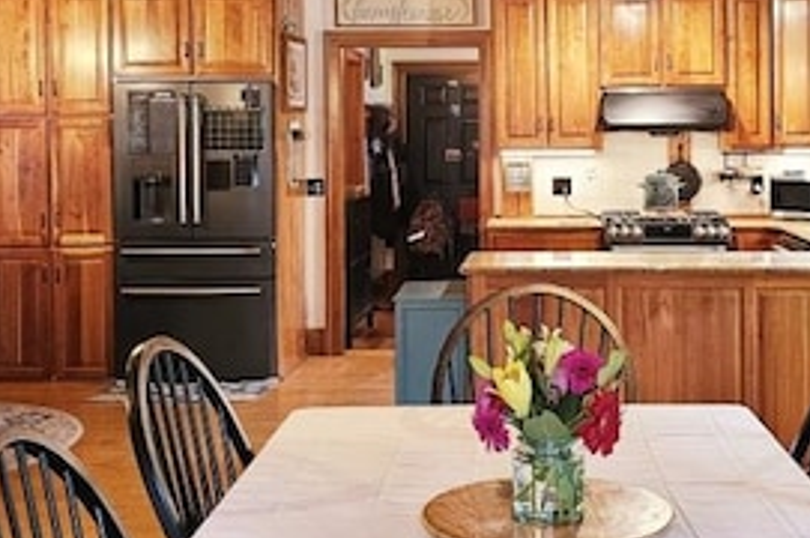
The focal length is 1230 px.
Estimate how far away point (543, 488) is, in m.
1.973
